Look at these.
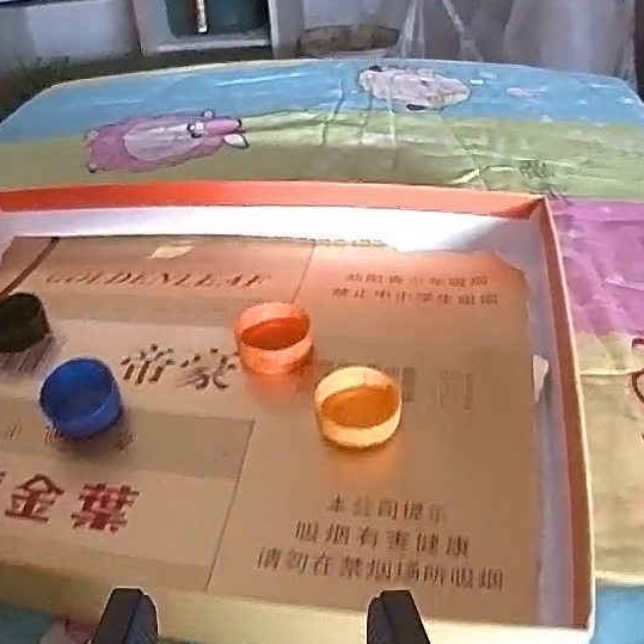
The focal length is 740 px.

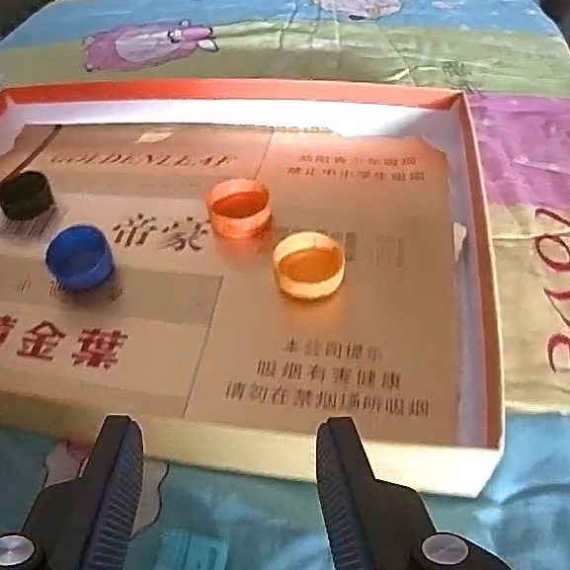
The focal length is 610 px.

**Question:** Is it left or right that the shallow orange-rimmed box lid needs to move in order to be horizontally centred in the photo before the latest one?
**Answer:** left

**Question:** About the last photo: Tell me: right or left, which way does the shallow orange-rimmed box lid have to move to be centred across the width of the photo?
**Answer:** left

